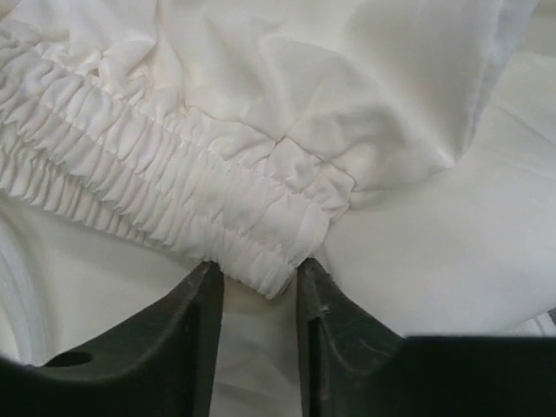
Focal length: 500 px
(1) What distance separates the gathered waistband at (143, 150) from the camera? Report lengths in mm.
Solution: Approximately 139 mm.
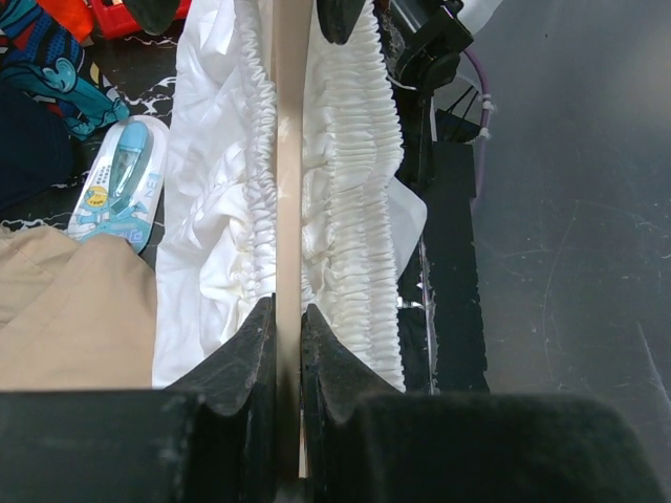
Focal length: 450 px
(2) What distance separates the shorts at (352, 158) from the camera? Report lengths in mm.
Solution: Approximately 179 mm.
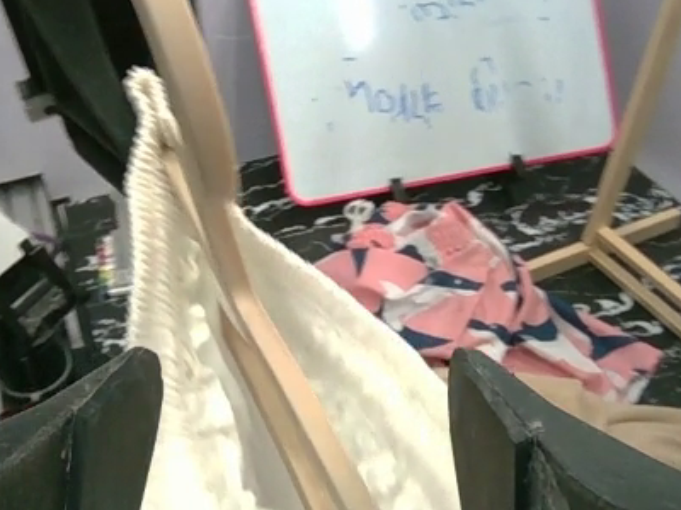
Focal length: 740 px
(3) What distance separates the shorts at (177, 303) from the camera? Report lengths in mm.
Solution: Approximately 239 mm.
